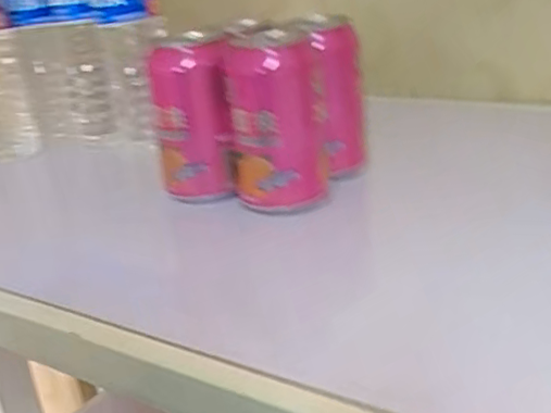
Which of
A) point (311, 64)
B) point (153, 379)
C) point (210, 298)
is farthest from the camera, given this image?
point (210, 298)

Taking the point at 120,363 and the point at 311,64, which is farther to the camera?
the point at 311,64

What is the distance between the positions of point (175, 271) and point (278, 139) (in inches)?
11.10

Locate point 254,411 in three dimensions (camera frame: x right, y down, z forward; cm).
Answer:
(-0.9, 8.5, 27.0)

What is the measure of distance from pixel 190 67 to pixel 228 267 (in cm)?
23.6

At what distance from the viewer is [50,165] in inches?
25.65

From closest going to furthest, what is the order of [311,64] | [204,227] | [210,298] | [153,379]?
[153,379] → [311,64] → [204,227] → [210,298]

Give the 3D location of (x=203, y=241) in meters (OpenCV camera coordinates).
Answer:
(-0.067, 0.033, 0.613)

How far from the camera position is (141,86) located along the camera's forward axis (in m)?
0.568

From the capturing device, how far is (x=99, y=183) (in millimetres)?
659

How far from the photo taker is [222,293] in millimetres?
647

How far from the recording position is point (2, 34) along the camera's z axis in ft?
1.919

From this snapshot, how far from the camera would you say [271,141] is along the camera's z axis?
1.370ft

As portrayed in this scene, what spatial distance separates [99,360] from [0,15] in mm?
391

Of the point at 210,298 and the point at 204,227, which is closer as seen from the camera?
the point at 204,227

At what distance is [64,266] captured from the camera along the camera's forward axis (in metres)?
0.704

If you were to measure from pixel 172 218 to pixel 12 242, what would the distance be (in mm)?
204

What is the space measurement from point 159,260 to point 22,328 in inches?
12.29

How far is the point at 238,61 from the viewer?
1.405 ft

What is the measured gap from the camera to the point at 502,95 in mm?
683

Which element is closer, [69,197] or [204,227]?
[204,227]

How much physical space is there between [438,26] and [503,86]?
112 millimetres

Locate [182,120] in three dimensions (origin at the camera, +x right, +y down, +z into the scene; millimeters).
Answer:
(-62, -58, 440)
